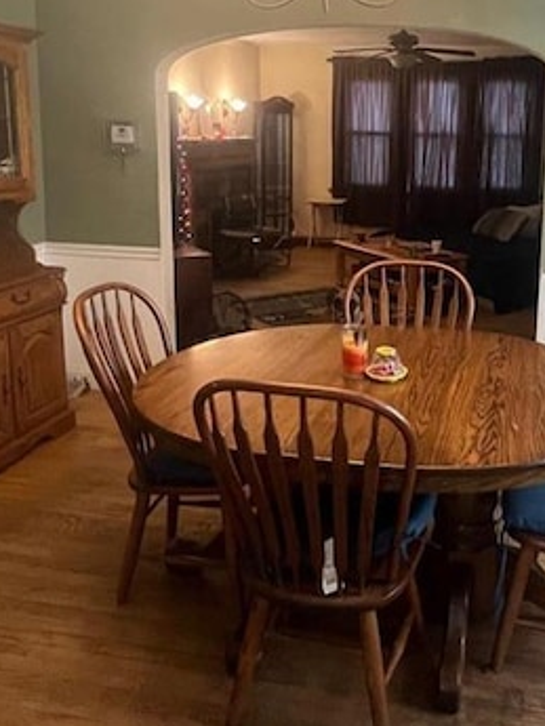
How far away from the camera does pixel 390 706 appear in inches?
83.3

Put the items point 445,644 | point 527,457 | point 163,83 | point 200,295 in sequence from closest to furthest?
point 527,457, point 445,644, point 163,83, point 200,295

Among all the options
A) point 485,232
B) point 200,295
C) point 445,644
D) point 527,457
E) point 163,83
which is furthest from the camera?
point 485,232

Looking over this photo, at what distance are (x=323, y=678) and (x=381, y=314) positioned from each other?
1.31 meters

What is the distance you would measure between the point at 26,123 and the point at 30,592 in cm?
213

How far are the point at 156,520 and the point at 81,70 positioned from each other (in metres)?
2.47

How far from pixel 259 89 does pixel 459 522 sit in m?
7.51

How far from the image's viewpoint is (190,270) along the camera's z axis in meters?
4.73

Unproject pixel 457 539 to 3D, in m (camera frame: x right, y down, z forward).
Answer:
(0.56, 0.50, 2.18)

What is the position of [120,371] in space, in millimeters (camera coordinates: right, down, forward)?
(-440, 2, 2392)

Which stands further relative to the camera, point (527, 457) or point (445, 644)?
point (445, 644)

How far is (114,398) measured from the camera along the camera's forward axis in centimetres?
241

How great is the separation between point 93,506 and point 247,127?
19.5 feet

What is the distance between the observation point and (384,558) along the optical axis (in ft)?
6.23

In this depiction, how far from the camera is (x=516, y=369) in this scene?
226cm

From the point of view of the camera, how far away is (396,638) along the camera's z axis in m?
2.14

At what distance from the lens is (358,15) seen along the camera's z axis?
348cm

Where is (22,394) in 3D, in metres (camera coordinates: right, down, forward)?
(-1.08, 0.10, 3.60)

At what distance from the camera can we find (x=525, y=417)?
191 centimetres

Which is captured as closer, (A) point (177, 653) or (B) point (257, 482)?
(B) point (257, 482)

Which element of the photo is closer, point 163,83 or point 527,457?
point 527,457

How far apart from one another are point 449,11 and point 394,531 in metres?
2.67

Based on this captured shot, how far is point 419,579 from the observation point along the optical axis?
249cm
